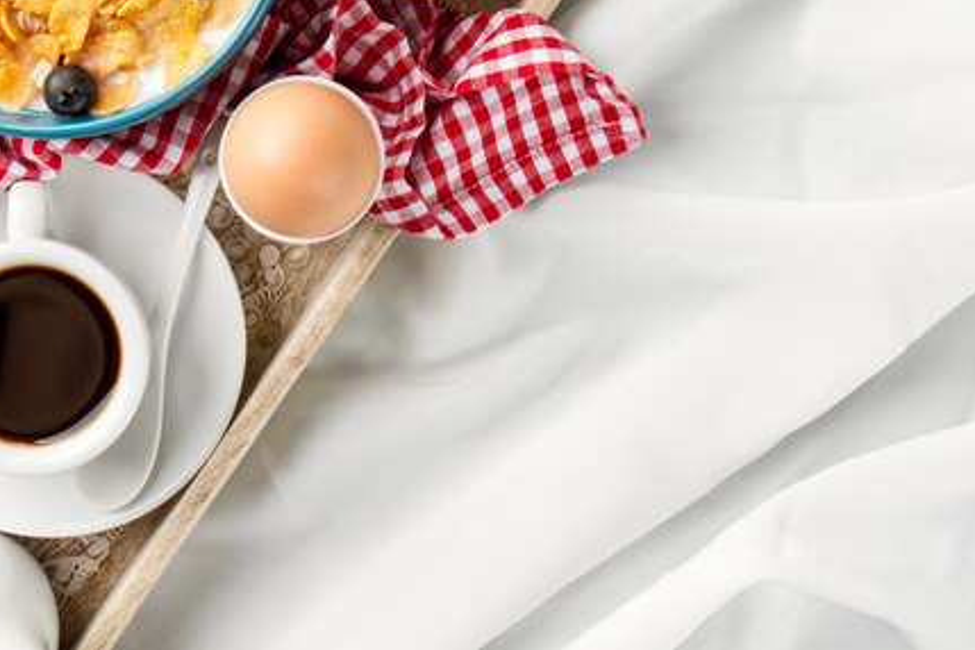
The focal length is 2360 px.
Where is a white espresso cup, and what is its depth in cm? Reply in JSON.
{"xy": [14, 260], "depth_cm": 70.5}
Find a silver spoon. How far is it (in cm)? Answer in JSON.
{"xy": [146, 423], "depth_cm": 72.6}
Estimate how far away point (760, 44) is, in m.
0.77
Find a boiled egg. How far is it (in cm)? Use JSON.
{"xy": [301, 160], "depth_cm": 68.0}
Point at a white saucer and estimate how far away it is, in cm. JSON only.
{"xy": [137, 260], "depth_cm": 73.6}
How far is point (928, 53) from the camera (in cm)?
75.6
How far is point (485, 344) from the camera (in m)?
0.78
